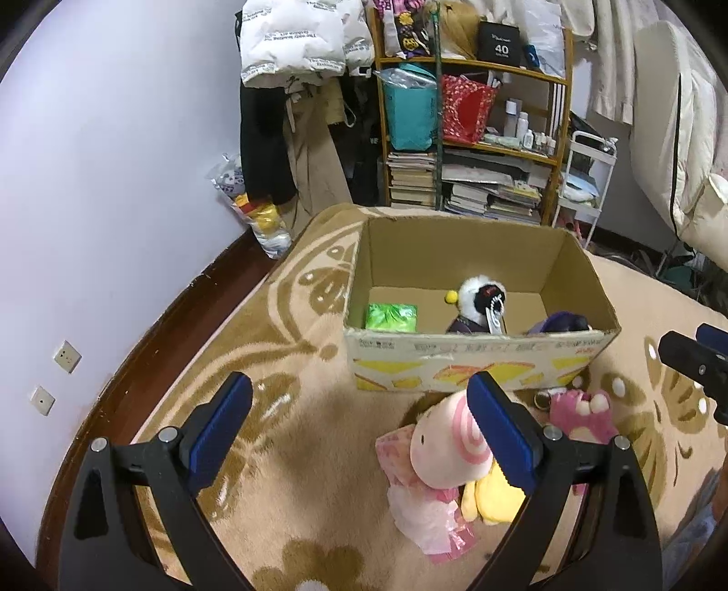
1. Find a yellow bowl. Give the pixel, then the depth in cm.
I'd need a view that shows the yellow bowl, and this one doesn't.
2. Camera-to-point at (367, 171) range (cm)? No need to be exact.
108 cm.
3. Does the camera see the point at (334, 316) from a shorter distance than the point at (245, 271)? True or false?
True.
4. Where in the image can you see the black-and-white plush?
(478, 298)
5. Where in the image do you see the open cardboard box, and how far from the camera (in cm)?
(455, 358), 20 cm
